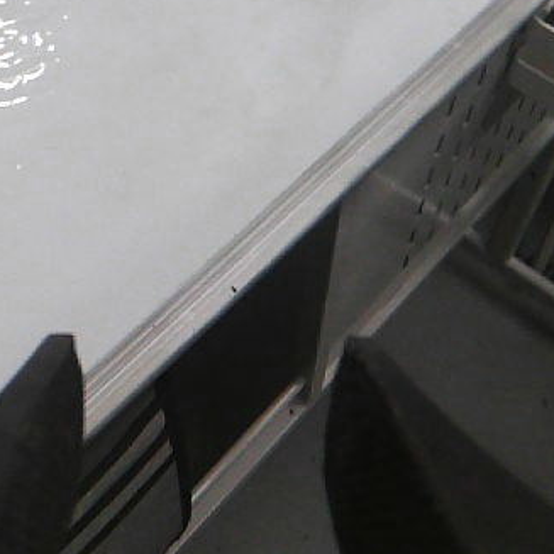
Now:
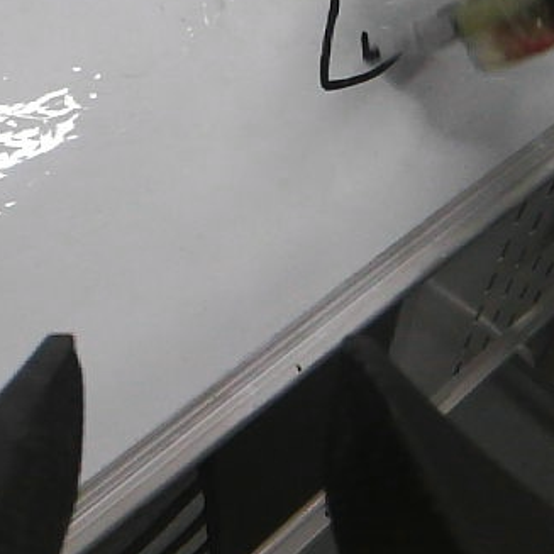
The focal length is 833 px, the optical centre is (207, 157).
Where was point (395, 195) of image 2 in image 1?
[316, 111]
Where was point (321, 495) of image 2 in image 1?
[285, 394]
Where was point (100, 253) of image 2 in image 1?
[24, 202]
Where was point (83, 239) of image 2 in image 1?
[5, 191]
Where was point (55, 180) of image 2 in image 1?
out of view
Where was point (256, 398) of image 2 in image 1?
[196, 322]
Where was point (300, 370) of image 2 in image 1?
[236, 291]
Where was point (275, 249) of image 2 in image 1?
[201, 178]
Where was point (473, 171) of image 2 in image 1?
[391, 79]
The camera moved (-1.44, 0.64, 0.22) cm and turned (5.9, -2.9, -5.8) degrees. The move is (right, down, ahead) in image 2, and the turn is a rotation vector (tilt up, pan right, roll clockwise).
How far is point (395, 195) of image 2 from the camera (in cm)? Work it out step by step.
Same point in image 1: (316, 111)
Lens distortion: small
With the camera's turn undone = (316, 111) rotated by (-5.9, 2.9, 5.8) degrees = (359, 210)
Disparity in x = 359 - 395 = -36 px
Pixels from centre = 359 - 207 = 152 px
Depth = (focal length × move right - pixels from centre × move ahead) / disparity = (833 × (-1.44) - 152 × 0.22) / (-36) = (-1199.52 - 33.44) / (-36) = -1232.96 / (-36) = 34.2 cm
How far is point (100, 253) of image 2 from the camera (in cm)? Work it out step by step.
Same point in image 1: (24, 202)
Lens distortion: small
With the camera's turn undone = (24, 202) rotated by (-5.9, 2.9, 5.8) degrees = (58, 271)
Disparity in x = 58 - 100 = -42 px
Pixels from centre = 58 - 207 = -149 px
Depth = (focal length × move right - pixels from centre × move ahead) / disparity = (833 × (-1.44) - (-149) × 0.22) / (-42) = (-1199.52 - (-32.78)) / (-42) = -1166.74 / (-42) = 27.8 cm
